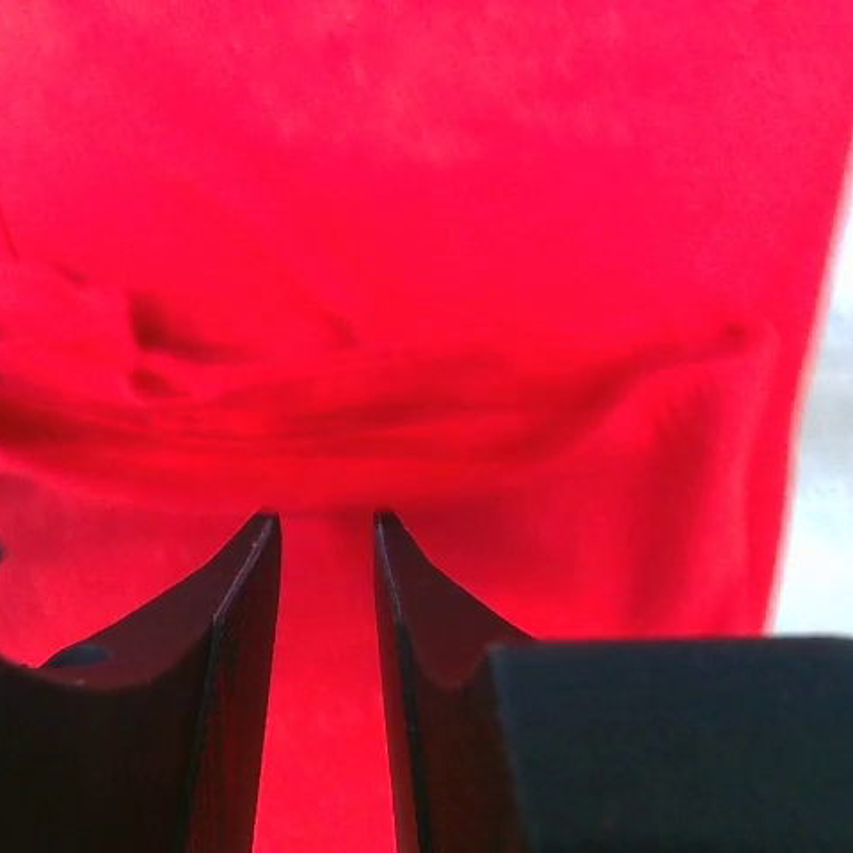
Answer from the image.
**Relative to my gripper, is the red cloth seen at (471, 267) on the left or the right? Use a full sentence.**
To line up with the red cloth seen at (471, 267), the gripper must shift right.

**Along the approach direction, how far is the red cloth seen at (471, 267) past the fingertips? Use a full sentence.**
The gripper's remaining advance to be level with the red cloth seen at (471, 267) is 4.7 cm.

